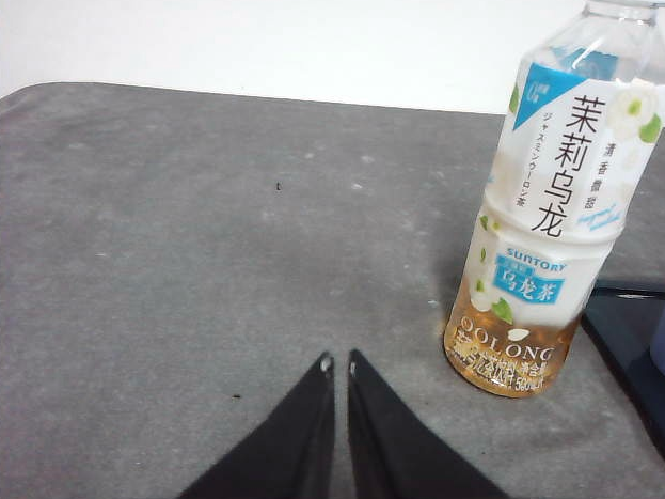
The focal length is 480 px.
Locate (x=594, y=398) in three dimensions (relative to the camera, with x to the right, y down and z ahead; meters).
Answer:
(0.151, 0.086, 0.278)

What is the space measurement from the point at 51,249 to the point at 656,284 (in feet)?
1.497

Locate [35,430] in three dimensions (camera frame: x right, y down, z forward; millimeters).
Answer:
(-144, 88, 239)

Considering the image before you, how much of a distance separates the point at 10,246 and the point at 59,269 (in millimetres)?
52

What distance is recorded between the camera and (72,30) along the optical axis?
65.2 centimetres

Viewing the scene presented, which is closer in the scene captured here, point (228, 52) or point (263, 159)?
point (263, 159)

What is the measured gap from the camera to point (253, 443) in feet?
0.264

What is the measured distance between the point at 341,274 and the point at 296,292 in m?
0.040

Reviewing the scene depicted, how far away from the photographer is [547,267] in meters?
0.213

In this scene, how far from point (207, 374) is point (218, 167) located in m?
0.275

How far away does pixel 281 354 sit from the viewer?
0.952 ft

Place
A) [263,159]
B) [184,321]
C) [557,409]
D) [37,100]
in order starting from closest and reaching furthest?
1. [557,409]
2. [184,321]
3. [263,159]
4. [37,100]

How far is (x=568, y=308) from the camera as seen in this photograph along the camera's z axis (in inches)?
8.85

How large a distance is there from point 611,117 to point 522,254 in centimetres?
6.7

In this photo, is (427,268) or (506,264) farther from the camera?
(427,268)

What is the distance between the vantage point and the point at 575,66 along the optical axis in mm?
180

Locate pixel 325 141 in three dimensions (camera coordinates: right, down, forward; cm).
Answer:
(-0.9, -12.9, 57.9)

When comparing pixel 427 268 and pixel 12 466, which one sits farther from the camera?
pixel 427 268

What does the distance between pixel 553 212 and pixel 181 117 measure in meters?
0.517

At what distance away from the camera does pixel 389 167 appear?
20.84 inches

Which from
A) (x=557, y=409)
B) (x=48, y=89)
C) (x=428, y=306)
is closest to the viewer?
(x=557, y=409)

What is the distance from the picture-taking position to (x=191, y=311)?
0.315 m

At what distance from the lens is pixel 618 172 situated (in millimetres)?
185
